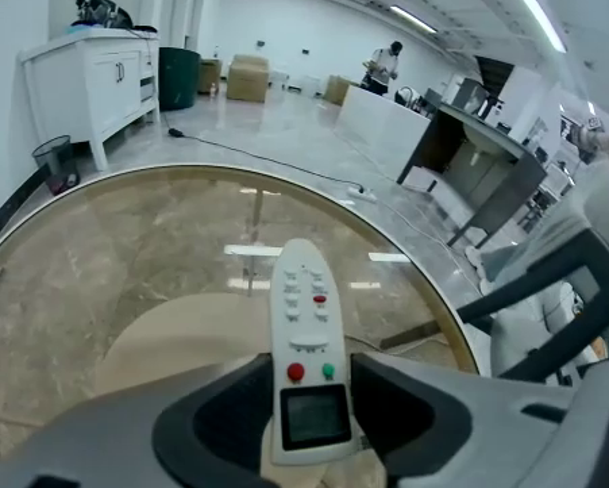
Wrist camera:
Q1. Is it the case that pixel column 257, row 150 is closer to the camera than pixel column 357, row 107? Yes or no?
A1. Yes.

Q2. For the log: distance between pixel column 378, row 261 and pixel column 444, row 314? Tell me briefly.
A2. About 107 millimeters apart.

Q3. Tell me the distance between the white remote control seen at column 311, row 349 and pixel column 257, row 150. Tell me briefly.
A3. About 1571 millimeters apart.

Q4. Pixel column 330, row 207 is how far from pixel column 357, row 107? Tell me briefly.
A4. Looks like 3152 millimeters.

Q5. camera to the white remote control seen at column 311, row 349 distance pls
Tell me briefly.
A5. Close to 94 millimeters.

